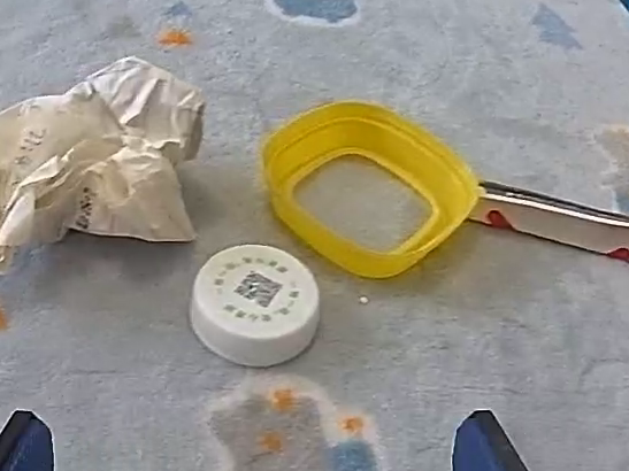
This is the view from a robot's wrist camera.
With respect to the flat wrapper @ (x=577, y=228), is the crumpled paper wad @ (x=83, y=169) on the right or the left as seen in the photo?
left
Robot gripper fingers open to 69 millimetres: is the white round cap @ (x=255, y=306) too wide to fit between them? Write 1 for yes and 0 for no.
0
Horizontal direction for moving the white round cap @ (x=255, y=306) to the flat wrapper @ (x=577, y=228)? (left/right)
right
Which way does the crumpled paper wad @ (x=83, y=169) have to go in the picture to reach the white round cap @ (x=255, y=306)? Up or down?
down
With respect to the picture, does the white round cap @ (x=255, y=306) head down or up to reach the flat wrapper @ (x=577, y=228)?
up
